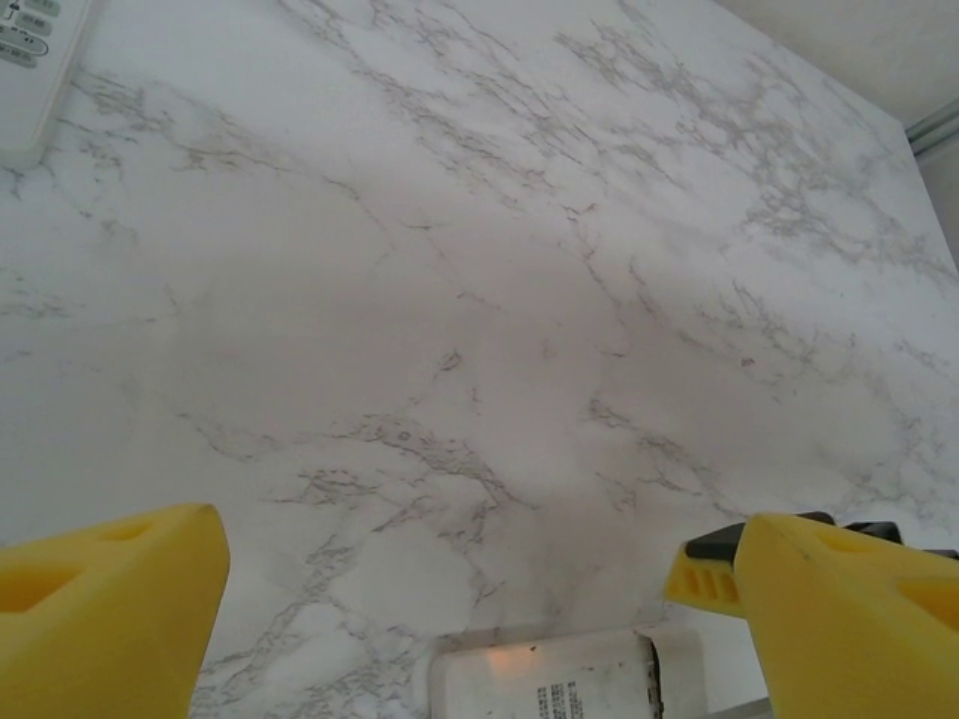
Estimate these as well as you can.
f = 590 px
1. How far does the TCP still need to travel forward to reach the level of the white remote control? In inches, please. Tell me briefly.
Approximately 7.2 in.
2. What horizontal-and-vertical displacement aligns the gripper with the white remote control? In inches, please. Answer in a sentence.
Shift it 6.7 in to the left and 2.8 in up.
